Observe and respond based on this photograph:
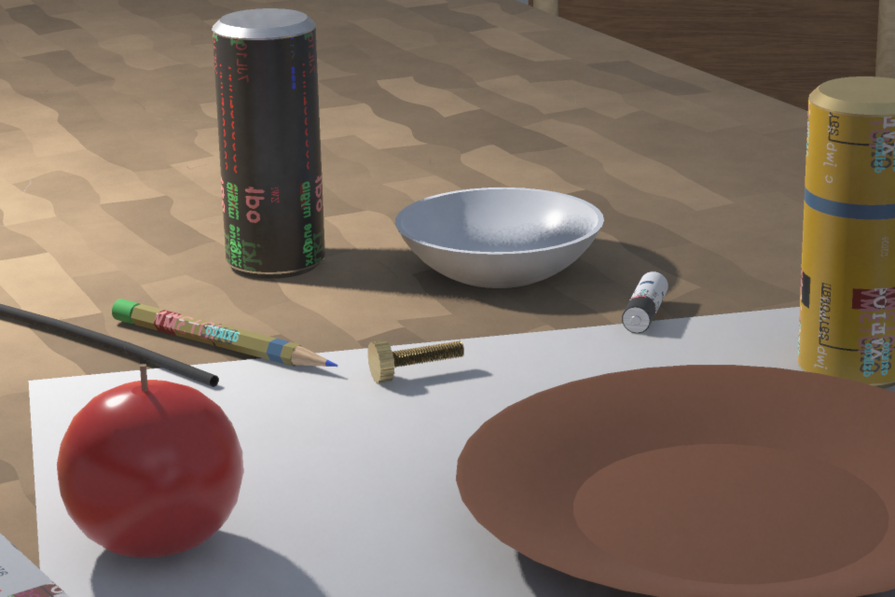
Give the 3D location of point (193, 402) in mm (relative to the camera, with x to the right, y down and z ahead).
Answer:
(-96, 39, 798)

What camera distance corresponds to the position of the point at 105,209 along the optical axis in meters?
1.222

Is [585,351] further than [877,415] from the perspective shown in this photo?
Yes

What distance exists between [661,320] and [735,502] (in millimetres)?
210

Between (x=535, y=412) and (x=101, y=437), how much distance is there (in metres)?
0.197

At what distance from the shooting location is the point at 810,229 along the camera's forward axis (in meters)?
0.937

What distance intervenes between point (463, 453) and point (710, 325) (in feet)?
0.742

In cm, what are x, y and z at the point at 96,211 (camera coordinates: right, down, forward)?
(-20.3, -5.0, 121.9)

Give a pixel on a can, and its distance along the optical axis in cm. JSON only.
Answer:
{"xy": [269, 142], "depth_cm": 107.6}

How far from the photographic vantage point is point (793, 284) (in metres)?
1.084

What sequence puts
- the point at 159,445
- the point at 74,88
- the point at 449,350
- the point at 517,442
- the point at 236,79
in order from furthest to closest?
the point at 74,88 → the point at 236,79 → the point at 449,350 → the point at 517,442 → the point at 159,445

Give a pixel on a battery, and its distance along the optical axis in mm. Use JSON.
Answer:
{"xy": [644, 302], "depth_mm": 1021}

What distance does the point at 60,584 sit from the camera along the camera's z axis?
793 mm

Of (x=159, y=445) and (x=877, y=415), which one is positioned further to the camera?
(x=877, y=415)

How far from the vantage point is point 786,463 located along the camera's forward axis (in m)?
0.871

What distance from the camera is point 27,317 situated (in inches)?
41.16

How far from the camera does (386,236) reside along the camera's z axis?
116.7cm

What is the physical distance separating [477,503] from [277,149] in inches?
12.93

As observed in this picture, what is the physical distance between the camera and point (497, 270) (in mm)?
1059
